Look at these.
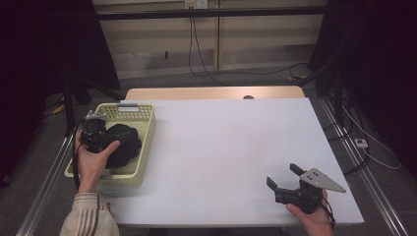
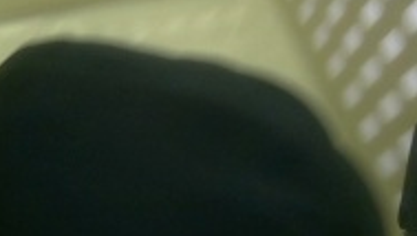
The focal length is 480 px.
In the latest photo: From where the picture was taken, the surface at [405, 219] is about 101mm away.
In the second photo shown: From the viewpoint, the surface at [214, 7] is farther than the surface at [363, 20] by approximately 53mm.
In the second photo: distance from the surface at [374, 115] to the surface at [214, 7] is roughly 93mm
